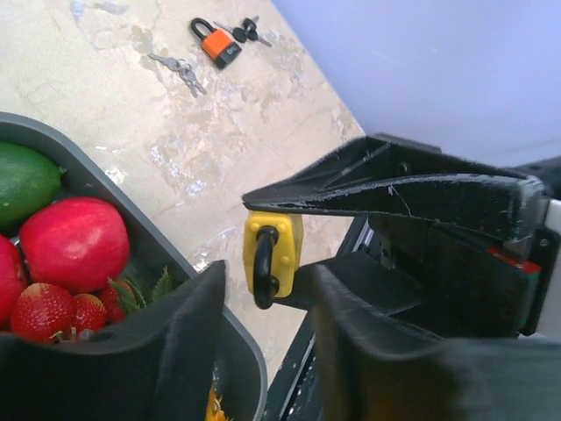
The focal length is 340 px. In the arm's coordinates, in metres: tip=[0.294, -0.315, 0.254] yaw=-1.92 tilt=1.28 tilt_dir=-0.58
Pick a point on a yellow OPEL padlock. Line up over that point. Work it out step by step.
Yellow OPEL padlock: pixel (273, 236)
Spot straight below the gripper: (267, 269)
Offset right in the picture ≈ 0.006 m
Offset up in the picture ≈ 0.017 m
Picture right, in the arm's axes = (cos(yaw), sin(yaw)) = (cos(-1.92), sin(-1.92)) = (-0.342, -0.940)
Picture up, in the arm's axes = (-sin(yaw), cos(yaw)) = (0.940, -0.342)
Move = offset right · picture right + offset up · picture up = 0.006 · (-0.342, -0.940) + 0.017 · (0.940, -0.342) = (0.014, -0.011) m
Target = tip + move = (0.294, -0.315) + (0.014, -0.011) = (0.308, -0.326) m
Distance to move = √(0.014² + (-0.011)²) = 0.018 m
Lined up before the move (within 0.02 m)? 0.018 < 0.02, so yes
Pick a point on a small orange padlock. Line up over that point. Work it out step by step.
Small orange padlock: pixel (216, 44)
Spot straight below the gripper: (267, 269)
Offset right in the picture ≈ 0.058 m (measured parallel to the ground, though from here the point appears left of the landing spot)
Offset up in the picture ≈ 0.350 m
Picture right, in the arm's axes = (cos(yaw), sin(yaw)) = (cos(-1.92), sin(-1.92)) = (-0.342, -0.940)
Picture up, in the arm's axes = (-sin(yaw), cos(yaw)) = (0.940, -0.342)
Move = offset right · picture right + offset up · picture up = 0.058 · (-0.342, -0.940) + 0.350 · (0.940, -0.342) = (0.309, -0.174) m
Target = tip + move = (0.294, -0.315) + (0.309, -0.174) = (0.603, -0.489) m
Distance to move = √(0.309² + (-0.174)²) = 0.355 m
Lined up before the move (within 0.02 m)? 0.355 ≥ 0.02, so no
